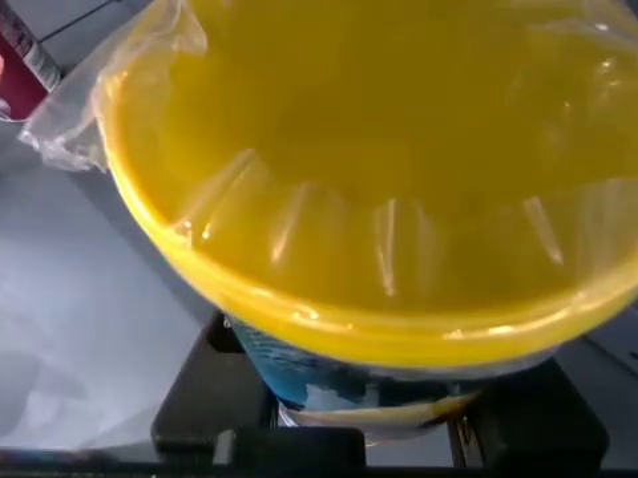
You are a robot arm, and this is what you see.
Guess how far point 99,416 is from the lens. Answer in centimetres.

24.2 centimetres

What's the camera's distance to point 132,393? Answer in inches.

9.7 inches

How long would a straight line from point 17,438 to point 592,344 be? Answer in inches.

12.7 inches

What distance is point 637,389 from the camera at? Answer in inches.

9.1 inches

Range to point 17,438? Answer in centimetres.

23.8 centimetres

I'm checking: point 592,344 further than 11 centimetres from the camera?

Yes

